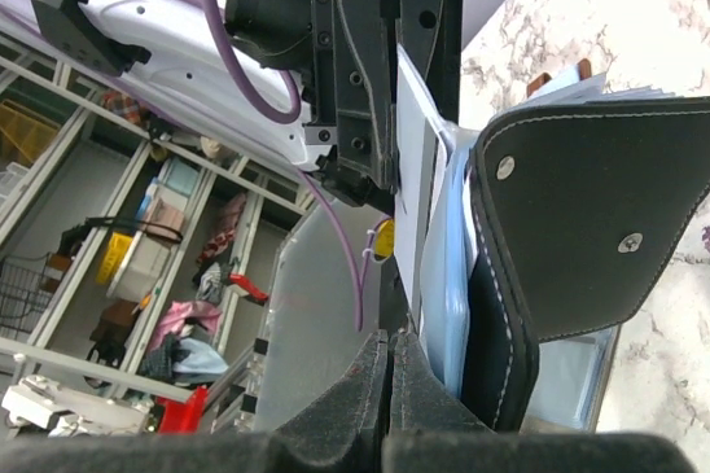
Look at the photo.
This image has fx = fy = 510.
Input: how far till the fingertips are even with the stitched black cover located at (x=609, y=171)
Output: 41mm
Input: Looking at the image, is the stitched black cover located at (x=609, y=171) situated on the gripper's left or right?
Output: right
